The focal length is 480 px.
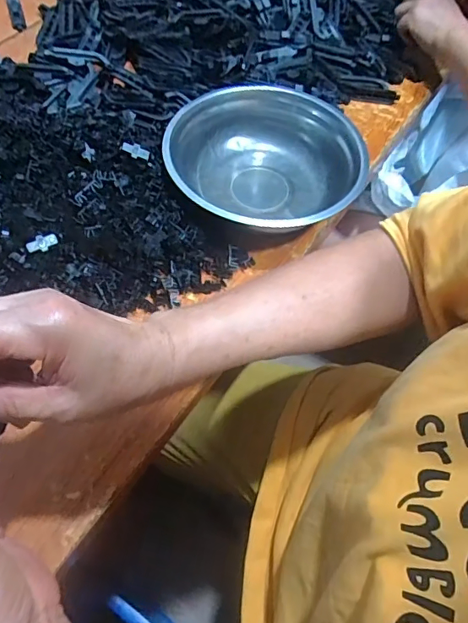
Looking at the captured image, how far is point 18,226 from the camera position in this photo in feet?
1.383

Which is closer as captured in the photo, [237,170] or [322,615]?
[322,615]

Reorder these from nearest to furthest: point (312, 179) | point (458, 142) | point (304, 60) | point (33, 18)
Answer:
point (312, 179) → point (304, 60) → point (33, 18) → point (458, 142)

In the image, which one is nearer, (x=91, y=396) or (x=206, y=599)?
(x=91, y=396)

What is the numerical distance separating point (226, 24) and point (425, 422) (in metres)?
0.586

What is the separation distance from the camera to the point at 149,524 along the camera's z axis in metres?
0.890

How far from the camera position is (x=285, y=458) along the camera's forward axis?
1.608ft

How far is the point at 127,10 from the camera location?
655 mm

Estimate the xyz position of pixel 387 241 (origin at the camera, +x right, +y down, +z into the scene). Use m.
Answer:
(0.108, -0.049, 0.340)

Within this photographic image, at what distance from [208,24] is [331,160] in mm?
273

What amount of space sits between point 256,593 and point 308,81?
0.583 m

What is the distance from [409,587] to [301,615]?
16.6 cm

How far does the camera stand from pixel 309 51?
2.067ft

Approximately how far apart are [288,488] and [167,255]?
0.850 feet

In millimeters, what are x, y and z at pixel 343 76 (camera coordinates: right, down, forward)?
(145, -312, 640)

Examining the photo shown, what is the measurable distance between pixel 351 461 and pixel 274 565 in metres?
0.189

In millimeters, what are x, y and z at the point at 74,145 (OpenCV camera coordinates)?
(-158, -165, 480)

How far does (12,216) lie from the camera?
42.0 centimetres

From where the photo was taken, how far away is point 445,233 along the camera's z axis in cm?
31.1

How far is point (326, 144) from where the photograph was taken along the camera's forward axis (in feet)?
1.770

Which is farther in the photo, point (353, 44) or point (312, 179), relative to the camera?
point (353, 44)

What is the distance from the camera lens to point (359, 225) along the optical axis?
698 millimetres

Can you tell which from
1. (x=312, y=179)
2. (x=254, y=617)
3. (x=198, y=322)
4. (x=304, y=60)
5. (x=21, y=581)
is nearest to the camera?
(x=21, y=581)
